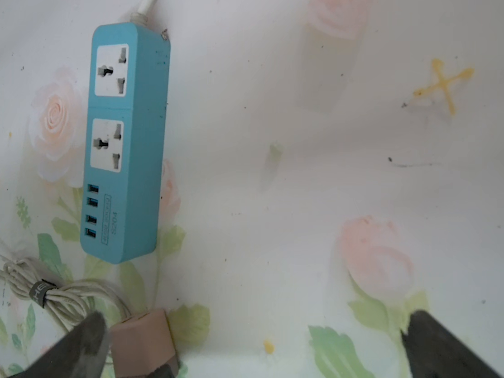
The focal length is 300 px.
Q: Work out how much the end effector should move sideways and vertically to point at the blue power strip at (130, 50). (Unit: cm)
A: 8.9 cm left and 5.2 cm up
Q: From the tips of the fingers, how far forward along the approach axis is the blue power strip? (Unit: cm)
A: 15.2 cm
